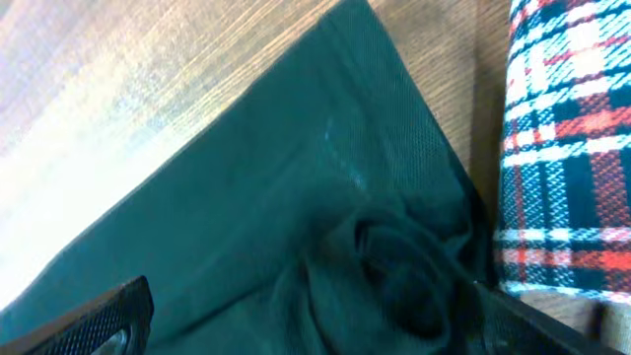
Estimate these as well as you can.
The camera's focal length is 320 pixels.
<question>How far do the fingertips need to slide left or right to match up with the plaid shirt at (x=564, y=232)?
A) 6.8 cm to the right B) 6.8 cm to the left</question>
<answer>A) 6.8 cm to the right</answer>
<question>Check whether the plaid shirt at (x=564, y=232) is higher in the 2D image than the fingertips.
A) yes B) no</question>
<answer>A) yes</answer>
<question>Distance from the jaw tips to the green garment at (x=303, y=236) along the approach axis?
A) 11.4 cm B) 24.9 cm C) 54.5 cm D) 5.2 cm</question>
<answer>D) 5.2 cm</answer>
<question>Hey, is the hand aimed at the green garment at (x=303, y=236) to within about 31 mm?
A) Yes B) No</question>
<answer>A) Yes</answer>
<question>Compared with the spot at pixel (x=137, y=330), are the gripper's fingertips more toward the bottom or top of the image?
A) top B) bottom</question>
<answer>A) top</answer>
